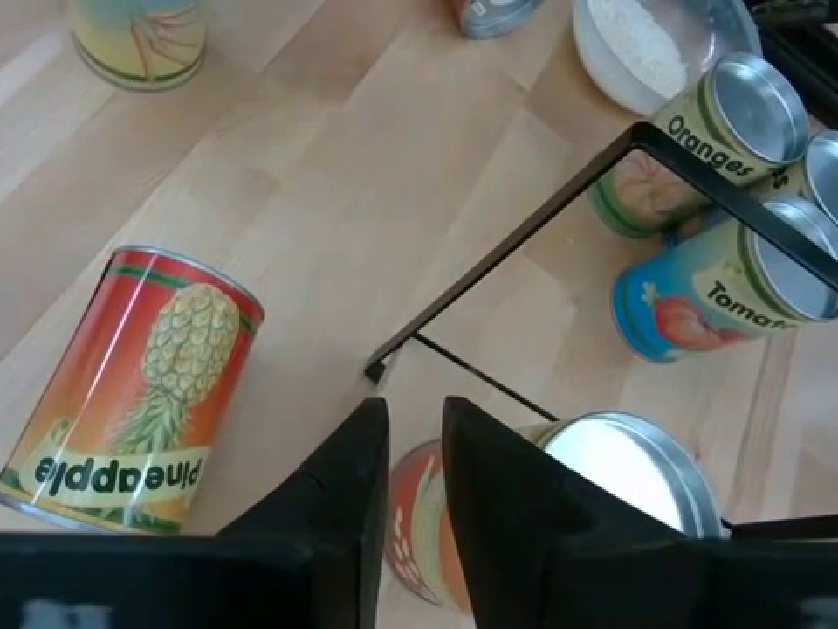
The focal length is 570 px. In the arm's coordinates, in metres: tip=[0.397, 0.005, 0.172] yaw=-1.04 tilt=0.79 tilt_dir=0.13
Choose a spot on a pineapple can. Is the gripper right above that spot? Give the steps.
Pineapple can: pixel (137, 388)
Going straight down, the gripper lands at: (248, 487)
Offset right in the image ≈ -0.052 m
Offset up in the image ≈ 0.026 m
Image right, in the arm's axes = (cos(yaw), sin(yaw)) = (cos(-1.04), sin(-1.04)) = (0.506, -0.862)
Image up, in the arm's axes = (-sin(yaw), cos(yaw)) = (0.862, 0.506)
Move = offset right × image right + offset up × image up = -0.052 × (0.506, -0.862) + 0.026 × (0.862, 0.506) = (-0.004, 0.058) m
New position = tip + move = (0.397, 0.005) + (-0.004, 0.058) = (0.393, 0.063) m
Length of the move = √((-0.004)² + 0.058²) = 0.058 m
Lined up (within 0.02 m)? 0.058 ≥ 0.02, so no
